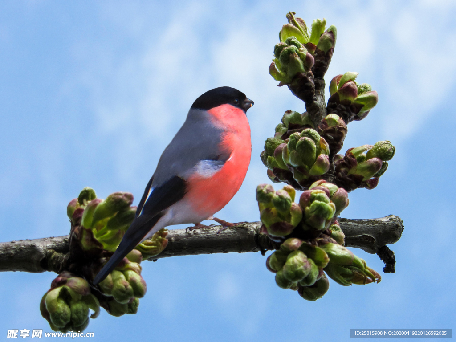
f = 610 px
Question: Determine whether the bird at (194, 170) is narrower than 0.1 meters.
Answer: Yes

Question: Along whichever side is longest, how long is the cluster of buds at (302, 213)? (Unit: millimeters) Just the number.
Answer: 48

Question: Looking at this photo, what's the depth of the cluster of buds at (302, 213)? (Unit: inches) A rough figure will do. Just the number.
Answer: 13

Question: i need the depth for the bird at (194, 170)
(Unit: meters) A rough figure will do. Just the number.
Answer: 0.38

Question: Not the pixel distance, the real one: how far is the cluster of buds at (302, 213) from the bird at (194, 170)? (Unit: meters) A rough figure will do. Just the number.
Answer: 0.08

